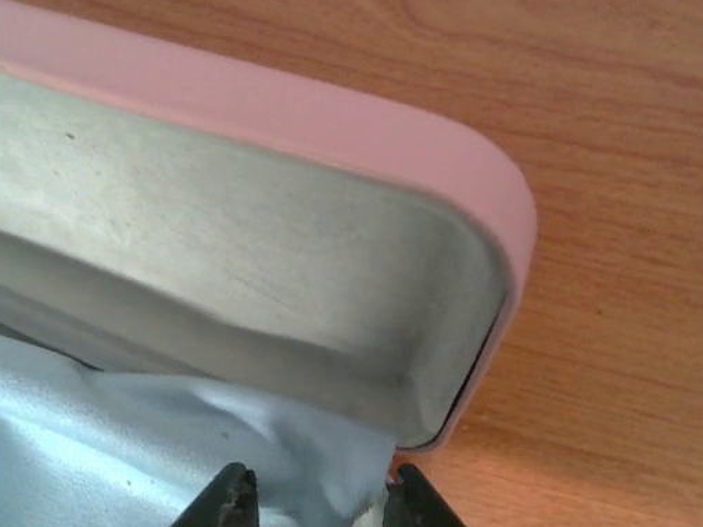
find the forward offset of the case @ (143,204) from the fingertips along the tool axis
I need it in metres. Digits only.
0.038
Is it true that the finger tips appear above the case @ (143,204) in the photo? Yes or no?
no
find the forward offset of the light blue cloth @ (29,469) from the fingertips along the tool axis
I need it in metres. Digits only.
0.016
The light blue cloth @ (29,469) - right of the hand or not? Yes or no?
no
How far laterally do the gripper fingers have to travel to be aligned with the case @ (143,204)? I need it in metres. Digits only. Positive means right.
-0.037
